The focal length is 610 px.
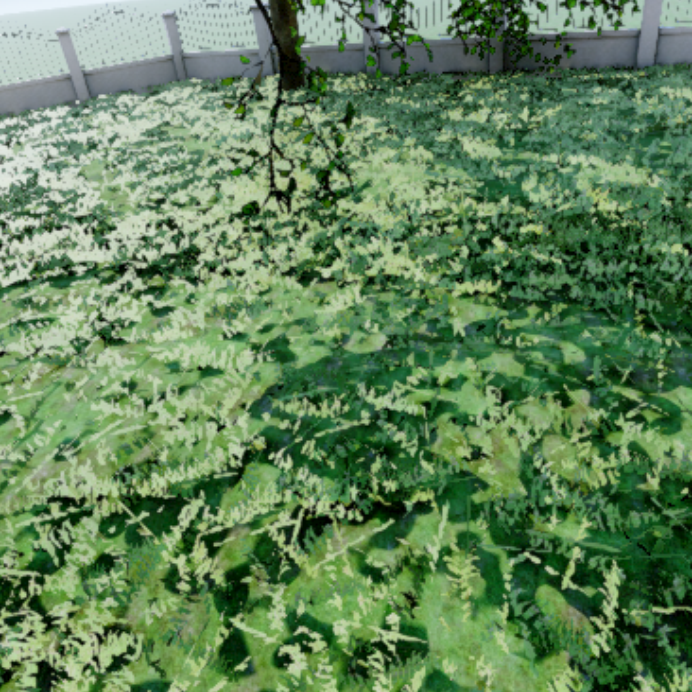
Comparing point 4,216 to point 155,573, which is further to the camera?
point 4,216

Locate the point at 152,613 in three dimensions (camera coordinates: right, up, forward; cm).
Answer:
(-135, -184, 435)

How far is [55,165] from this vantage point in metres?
14.3

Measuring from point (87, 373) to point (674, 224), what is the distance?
24.8 feet

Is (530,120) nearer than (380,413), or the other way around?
(380,413)

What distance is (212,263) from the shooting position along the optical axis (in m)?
8.59

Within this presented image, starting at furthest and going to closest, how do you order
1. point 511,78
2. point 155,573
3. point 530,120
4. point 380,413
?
point 511,78
point 530,120
point 380,413
point 155,573

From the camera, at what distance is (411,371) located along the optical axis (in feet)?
20.5

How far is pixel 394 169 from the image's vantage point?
11.0m

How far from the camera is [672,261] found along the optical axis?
7.42 metres

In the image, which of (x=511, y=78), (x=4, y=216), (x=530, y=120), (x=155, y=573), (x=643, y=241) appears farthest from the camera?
(x=511, y=78)

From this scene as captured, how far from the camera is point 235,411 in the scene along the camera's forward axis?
6.10 metres

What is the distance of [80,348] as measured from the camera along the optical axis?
7.35 m

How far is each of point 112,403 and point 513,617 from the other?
14.1 ft

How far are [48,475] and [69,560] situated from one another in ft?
3.42

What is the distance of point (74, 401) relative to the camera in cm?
650

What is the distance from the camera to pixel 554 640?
12.8 ft

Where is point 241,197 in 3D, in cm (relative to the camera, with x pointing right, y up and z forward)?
(-181, 259, 1027)

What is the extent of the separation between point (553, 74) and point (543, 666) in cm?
1624

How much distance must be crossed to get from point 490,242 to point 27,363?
20.2 feet

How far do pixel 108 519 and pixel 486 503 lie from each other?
123 inches

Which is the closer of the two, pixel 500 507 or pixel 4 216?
pixel 500 507

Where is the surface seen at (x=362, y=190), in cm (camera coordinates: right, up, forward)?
(29, 282, 1063)
